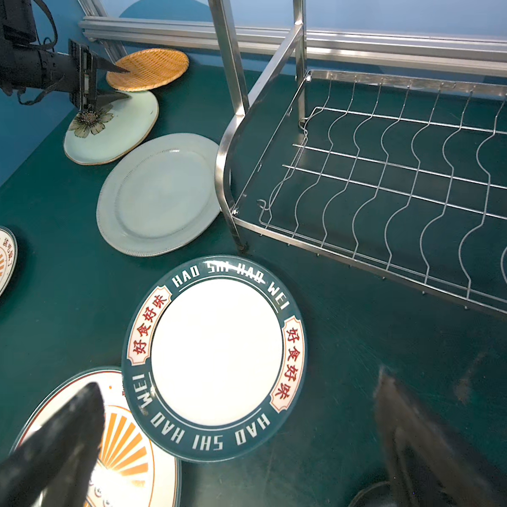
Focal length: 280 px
Would the gripper's fingertips be past the lettered plate seen at (x=214, y=347) after a 76 millimeters push forward?
Nope

Will moving the gripper forward by 170 millimeters undershoot the dish rack seen at (x=414, y=178) at the fingertips?
Yep

left or right: which way does the dish rack seen at (x=414, y=178) go to reach the lettered plate seen at (x=214, y=347)?
Left

